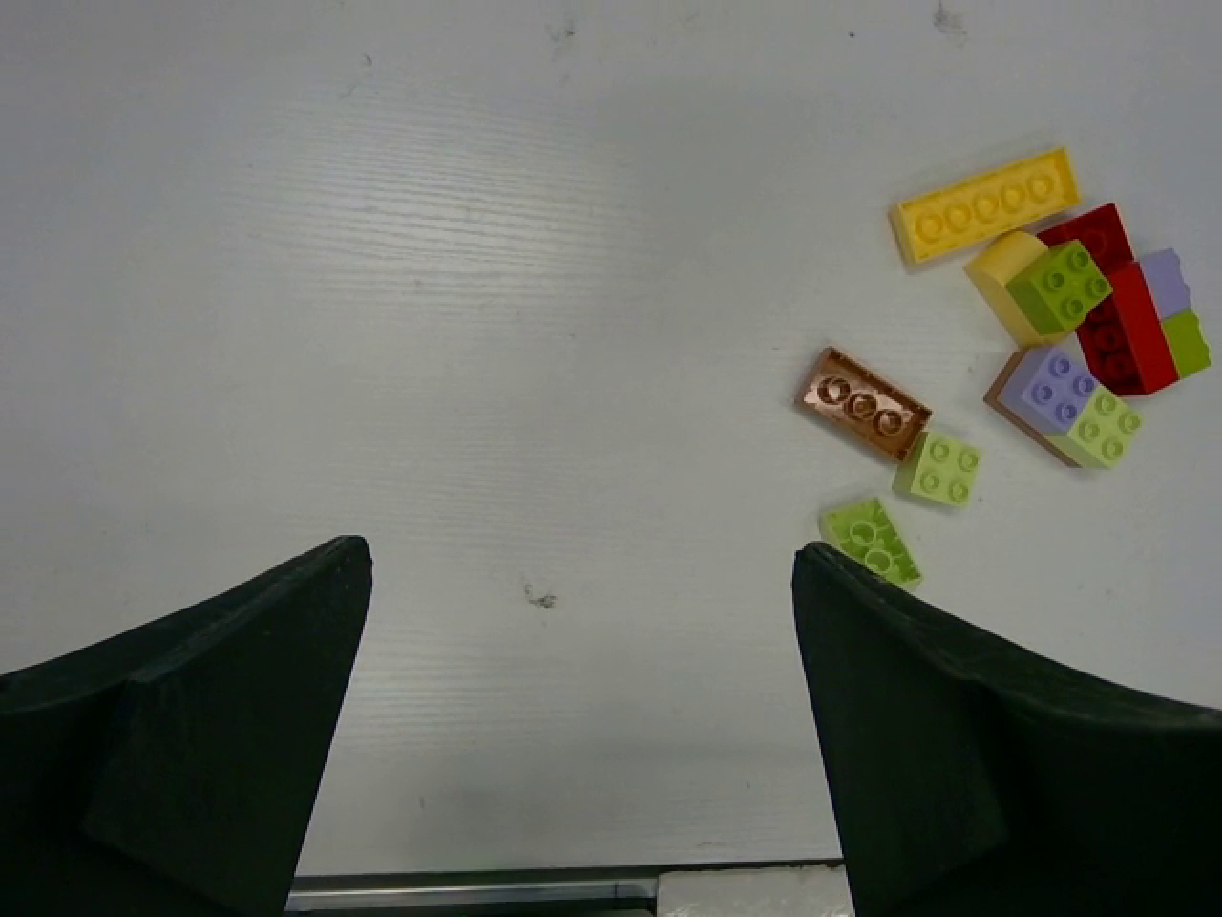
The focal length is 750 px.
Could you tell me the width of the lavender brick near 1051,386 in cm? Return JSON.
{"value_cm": 3.5}
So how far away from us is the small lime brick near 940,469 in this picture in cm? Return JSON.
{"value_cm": 36.5}
